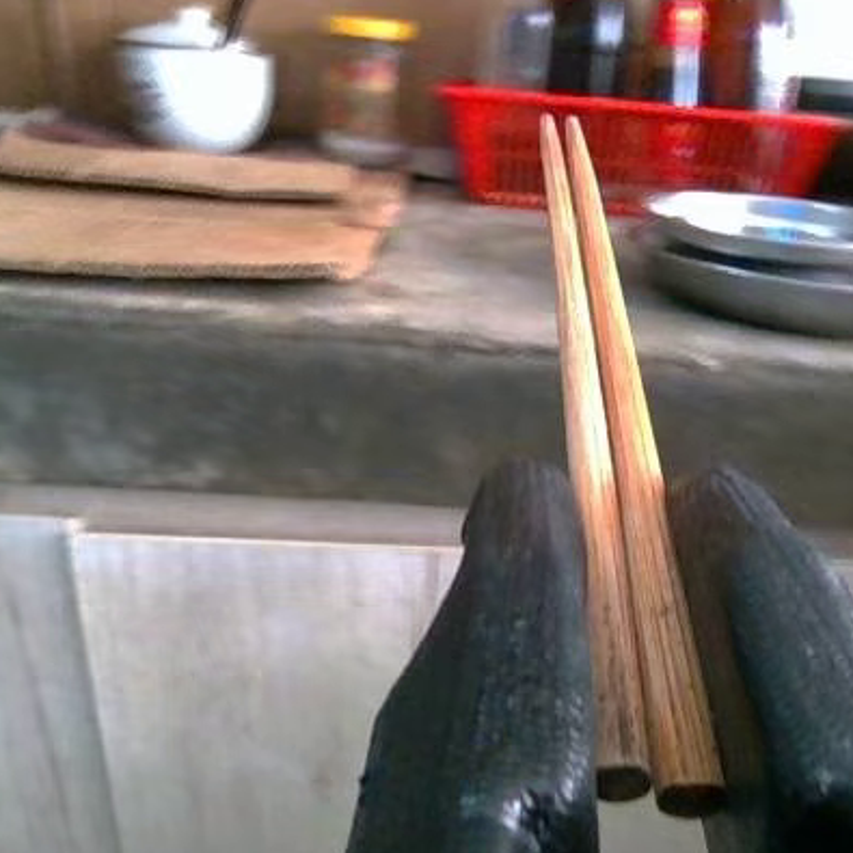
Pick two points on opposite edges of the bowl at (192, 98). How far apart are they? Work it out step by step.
Actual span ≈ 11.8 cm
Edge pixels: (126, 98), (271, 98)
Apparent span = 271 - 126 = 145 px
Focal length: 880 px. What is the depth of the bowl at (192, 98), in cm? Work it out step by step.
Distance from the camera = focal length × actual span / apparent span = 880 × 11.8 / 145 = 71.6 cm
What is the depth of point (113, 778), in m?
0.433
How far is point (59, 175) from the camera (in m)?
0.539
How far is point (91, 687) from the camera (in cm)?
41.6
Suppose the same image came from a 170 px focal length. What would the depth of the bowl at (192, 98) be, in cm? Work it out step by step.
Distance from the camera = focal length × actual span / apparent span = 170 × 11.8 / 145 = 13.8 cm
